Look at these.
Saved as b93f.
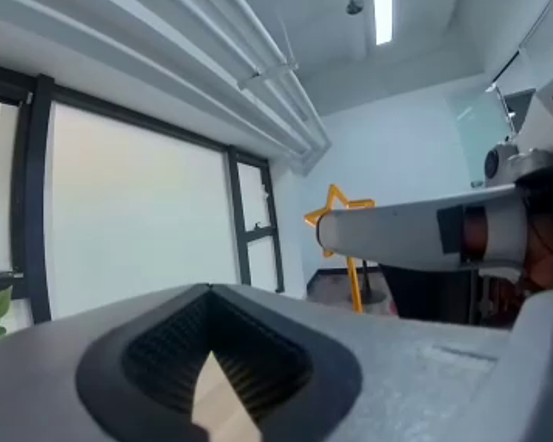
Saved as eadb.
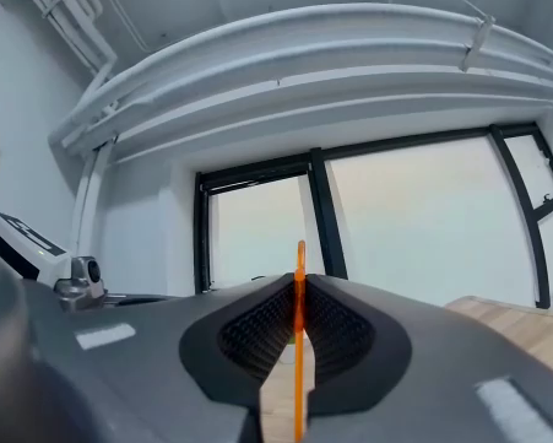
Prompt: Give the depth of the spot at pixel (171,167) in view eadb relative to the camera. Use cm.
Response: 110 cm

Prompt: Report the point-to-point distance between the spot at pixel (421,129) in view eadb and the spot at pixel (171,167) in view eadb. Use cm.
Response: 170 cm

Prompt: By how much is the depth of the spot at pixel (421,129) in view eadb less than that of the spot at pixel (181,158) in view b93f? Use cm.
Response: 54 cm

